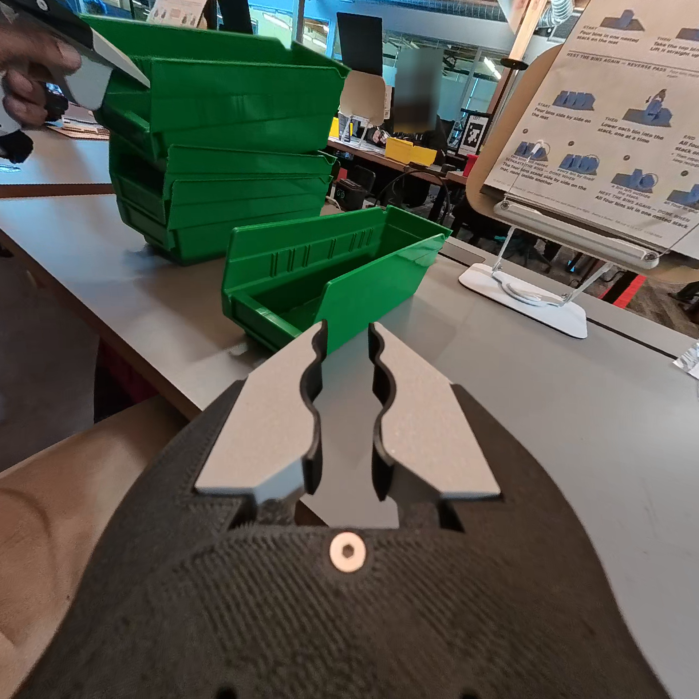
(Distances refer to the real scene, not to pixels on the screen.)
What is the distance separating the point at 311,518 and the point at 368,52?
2242 millimetres

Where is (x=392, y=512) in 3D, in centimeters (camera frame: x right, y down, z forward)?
(2.9, 11.0, 19.8)

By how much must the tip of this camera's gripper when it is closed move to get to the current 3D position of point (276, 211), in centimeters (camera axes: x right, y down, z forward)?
(-10.5, -18.5, 27.1)

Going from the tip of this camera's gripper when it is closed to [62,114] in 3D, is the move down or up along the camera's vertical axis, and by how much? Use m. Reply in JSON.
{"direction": "up", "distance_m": 0.543}

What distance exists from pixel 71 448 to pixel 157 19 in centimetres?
131.7

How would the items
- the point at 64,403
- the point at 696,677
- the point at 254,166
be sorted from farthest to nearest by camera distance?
the point at 64,403 → the point at 254,166 → the point at 696,677

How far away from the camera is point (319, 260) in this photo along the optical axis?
344 mm

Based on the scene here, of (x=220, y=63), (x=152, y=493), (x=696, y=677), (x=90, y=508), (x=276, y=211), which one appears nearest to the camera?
(x=152, y=493)

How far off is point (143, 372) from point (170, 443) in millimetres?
227

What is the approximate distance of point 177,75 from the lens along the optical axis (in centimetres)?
24.6

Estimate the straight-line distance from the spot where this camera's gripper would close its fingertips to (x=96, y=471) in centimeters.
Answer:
27.5

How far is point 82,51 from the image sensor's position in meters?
0.254

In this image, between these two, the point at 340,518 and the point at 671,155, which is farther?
the point at 671,155

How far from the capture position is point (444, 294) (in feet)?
1.591

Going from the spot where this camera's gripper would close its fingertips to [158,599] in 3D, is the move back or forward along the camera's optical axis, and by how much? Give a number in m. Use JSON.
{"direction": "back", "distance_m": 0.108}

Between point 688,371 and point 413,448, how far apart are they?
658mm

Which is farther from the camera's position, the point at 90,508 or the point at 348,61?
the point at 348,61

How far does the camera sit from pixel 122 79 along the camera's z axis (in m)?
0.286

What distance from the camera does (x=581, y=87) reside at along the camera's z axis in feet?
1.307

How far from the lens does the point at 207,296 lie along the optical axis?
334 millimetres

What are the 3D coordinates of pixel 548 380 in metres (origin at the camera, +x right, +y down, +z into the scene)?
(0.244, 0.039, 0.360)

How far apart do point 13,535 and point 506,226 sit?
2.551m

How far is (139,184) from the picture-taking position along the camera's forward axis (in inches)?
12.37

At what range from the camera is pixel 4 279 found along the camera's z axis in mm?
468

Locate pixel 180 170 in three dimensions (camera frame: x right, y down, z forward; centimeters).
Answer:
(-16.7, -17.7, 29.0)

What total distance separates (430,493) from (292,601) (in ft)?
0.111

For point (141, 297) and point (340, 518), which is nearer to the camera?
point (340, 518)
